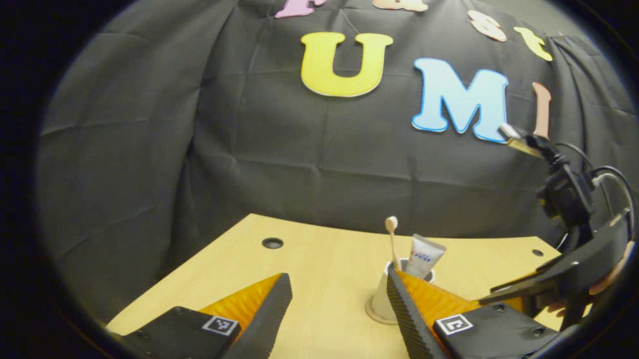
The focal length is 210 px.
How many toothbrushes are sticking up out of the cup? Just one.
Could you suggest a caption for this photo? A gripper reaches toward a cup of toothbrushing supplies in front of a dark curtain decorated with colorful letters.
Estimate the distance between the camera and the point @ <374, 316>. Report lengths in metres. 0.272 m
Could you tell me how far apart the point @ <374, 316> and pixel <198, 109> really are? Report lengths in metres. 1.036 m
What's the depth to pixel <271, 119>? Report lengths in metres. 0.738 m
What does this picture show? A wide-angle view past a gripper's two dark-and-orange fingers shows a light wooden table with a cup holding a toothbrush and a tube, another robotic device at the right, and a black curtain with colorful letters behind.
